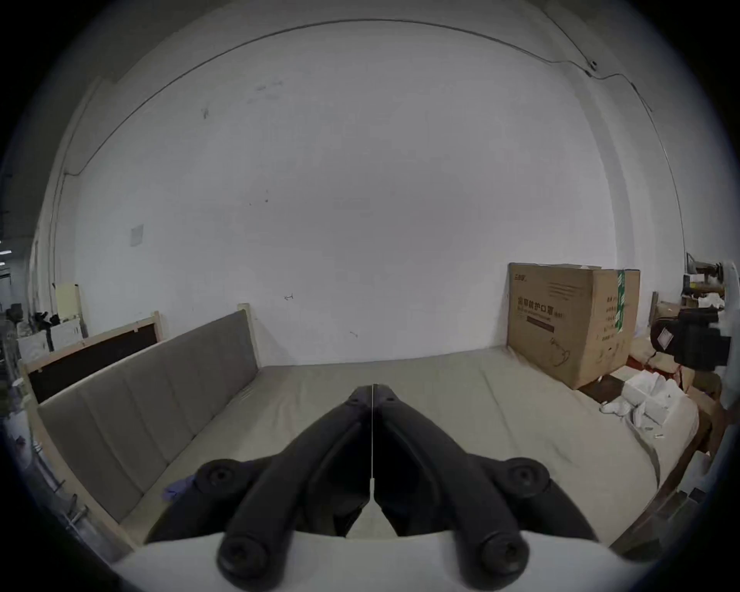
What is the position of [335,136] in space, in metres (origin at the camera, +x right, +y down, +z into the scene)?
(-0.195, -0.887, 0.992)

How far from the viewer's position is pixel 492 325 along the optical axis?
117.4 cm

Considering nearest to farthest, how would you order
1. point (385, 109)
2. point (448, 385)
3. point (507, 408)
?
point (507, 408) < point (448, 385) < point (385, 109)

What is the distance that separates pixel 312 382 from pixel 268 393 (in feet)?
0.718

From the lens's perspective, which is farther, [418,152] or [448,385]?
[418,152]

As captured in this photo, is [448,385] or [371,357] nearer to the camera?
[448,385]

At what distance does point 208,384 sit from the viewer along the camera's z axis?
2.204 feet

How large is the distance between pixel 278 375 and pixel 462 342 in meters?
1.040

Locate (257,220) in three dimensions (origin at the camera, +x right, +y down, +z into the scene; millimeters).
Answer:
(-620, -423, 1058)

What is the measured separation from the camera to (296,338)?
45.68 inches

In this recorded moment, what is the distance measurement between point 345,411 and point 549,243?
161.0cm

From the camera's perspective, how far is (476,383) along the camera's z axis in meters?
0.829

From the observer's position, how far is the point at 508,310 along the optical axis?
1.162 meters

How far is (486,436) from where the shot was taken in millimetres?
519

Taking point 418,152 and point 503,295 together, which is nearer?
point 418,152

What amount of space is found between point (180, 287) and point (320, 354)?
3.458 feet

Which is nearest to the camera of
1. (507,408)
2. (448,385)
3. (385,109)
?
(507,408)

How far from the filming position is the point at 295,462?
0.053m

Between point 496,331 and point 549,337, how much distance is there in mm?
394

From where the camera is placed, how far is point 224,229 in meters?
1.057

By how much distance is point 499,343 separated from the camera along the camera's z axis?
1191mm

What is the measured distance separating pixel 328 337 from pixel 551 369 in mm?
1153

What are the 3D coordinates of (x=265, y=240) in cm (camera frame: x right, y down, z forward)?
(-56.8, -30.6, 107.7)
